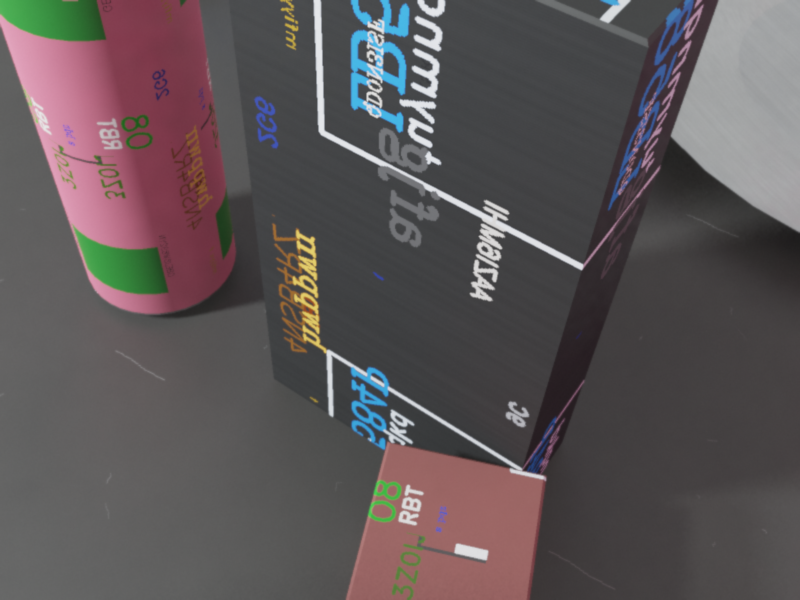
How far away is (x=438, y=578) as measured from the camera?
0.23m

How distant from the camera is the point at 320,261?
0.801 feet

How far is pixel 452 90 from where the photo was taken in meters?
0.18

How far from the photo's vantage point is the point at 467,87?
0.17 meters

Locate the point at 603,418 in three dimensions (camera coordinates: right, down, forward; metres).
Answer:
(0.068, 0.039, 0.307)

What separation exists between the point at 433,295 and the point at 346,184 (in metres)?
0.03

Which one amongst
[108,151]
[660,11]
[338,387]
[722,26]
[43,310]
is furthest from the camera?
[722,26]

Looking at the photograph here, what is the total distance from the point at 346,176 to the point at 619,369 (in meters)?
0.15

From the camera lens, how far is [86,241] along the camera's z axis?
0.984 feet

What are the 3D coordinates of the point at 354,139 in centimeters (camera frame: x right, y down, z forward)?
(-1.0, -3.5, 20.3)

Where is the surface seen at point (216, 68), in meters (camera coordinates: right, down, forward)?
(-0.082, -0.104, 0.413)

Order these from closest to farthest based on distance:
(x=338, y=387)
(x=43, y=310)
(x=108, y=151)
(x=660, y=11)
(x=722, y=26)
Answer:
(x=660, y=11), (x=108, y=151), (x=338, y=387), (x=43, y=310), (x=722, y=26)

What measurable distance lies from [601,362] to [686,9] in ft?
0.60

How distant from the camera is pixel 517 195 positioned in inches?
7.23

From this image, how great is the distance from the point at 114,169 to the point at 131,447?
0.291 ft

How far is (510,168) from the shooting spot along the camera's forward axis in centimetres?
18.0

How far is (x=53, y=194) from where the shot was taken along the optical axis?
36.1cm

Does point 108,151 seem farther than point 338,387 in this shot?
No

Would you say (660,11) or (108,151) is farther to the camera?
(108,151)

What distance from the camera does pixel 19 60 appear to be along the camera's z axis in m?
0.25

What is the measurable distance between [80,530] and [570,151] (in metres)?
0.19

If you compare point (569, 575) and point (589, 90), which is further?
point (569, 575)

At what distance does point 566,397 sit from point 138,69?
0.15 meters
